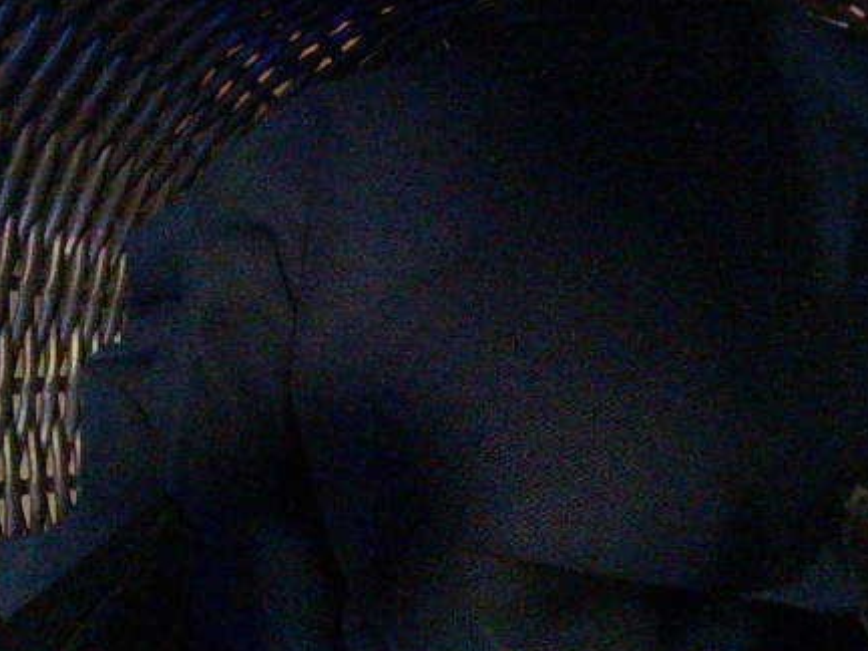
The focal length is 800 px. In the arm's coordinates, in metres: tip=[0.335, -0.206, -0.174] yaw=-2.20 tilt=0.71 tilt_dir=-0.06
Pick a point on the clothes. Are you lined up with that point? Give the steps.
Clothes: at (551, 378)
Spot straight below the gripper: (554, 482)
Offset right in the picture ~ -0.002 m
Offset up in the picture ~ 0.016 m
Picture right, in the arm's axes = (cos(yaw), sin(yaw)) = (cos(-2.20), sin(-2.20)) = (-0.589, -0.808)
Picture up, in the arm's axes = (-sin(yaw), cos(yaw)) = (0.808, -0.589)
Move = offset right * picture right + offset up * picture up = -0.002 * (-0.589, -0.808) + 0.016 * (0.808, -0.589) = (0.014, -0.008) m
New position = tip + move = (0.335, -0.206) + (0.014, -0.008) = (0.349, -0.214) m
Length of the move = sqrt(0.014**2 + (-0.008)**2) = 0.016 m
Lined up (within 0.02 m)? 0.016 < 0.02, so yes
